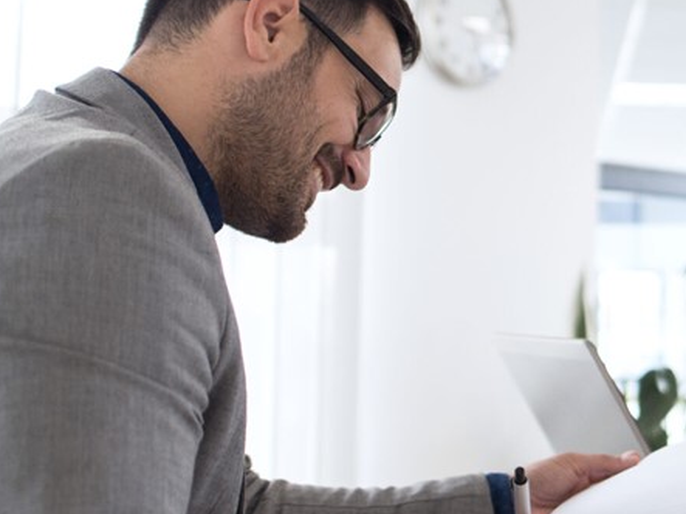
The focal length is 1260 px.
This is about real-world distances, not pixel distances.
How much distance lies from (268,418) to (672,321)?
2242 millimetres

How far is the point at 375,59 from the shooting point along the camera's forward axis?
1.30 m

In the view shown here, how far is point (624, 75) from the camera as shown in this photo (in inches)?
207

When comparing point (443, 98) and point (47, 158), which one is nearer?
point (47, 158)

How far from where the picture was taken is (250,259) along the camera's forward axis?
3.45m

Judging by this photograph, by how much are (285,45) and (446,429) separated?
282 centimetres

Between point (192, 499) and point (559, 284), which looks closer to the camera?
point (192, 499)

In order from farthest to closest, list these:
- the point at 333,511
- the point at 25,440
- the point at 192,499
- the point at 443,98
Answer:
the point at 443,98
the point at 333,511
the point at 192,499
the point at 25,440

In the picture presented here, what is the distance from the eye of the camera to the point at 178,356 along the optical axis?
93cm

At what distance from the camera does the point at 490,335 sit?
13.4 ft

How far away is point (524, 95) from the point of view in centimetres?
422

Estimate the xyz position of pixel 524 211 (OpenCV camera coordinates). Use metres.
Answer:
(0.61, -0.15, 4.19)

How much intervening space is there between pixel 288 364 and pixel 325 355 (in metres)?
0.14

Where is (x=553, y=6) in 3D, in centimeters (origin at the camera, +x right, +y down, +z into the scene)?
(73, -86, 433)

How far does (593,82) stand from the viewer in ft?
14.5

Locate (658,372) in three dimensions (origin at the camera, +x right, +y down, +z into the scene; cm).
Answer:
(106, 39, 416)

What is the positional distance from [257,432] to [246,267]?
1.45 feet

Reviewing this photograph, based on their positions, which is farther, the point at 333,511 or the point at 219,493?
the point at 333,511

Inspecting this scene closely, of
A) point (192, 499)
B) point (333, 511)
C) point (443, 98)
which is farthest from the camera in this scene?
point (443, 98)

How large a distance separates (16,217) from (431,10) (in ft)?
10.3

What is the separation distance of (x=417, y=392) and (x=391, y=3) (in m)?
2.66

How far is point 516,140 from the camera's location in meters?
4.18

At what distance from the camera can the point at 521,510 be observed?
121 cm
